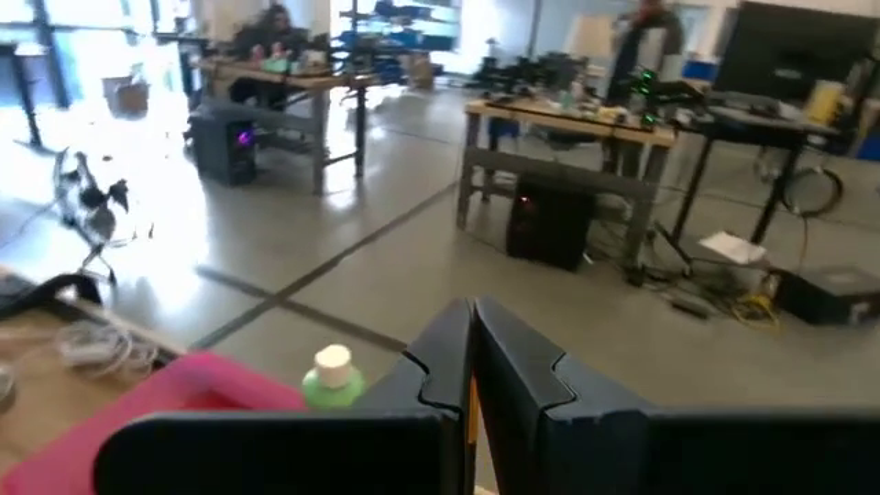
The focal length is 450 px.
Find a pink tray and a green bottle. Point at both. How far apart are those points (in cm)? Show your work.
Pink tray: pixel (202, 384), depth ≈ 49.4 cm
Green bottle: pixel (334, 378), depth ≈ 34.8 cm
Offset across the image ≈ 18.8 cm
Depth offset = 49.4 − 34.8 = 14.6 cm
Distance = √(offset across the image² + depth offset²) = √(18.8² + 14.6²) = 23.8 cm
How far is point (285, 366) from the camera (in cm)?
176.9
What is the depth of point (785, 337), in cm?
227.1
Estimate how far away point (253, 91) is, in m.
3.48
